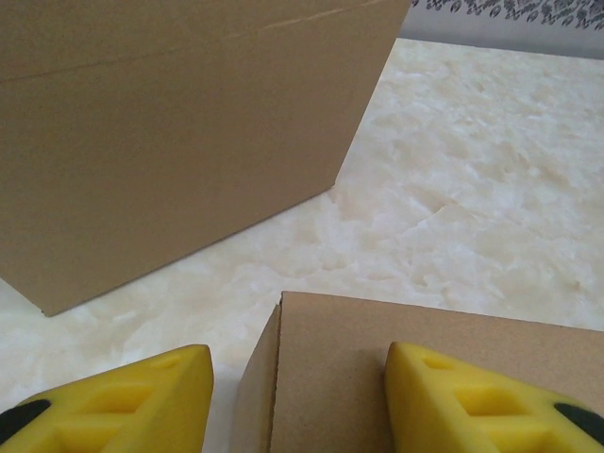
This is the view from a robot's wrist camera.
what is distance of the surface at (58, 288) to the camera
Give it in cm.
Approximately 21.0 cm.

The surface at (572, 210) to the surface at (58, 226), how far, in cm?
44.8 cm or so.

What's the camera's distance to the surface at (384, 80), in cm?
42.2 cm, roughly.

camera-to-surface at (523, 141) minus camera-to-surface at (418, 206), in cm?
The surface at (523, 141) is farther by 8.0 cm.

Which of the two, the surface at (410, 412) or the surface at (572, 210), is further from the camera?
The more distant is the surface at (572, 210).

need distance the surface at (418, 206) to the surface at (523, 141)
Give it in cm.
I'd say 18.6 cm.

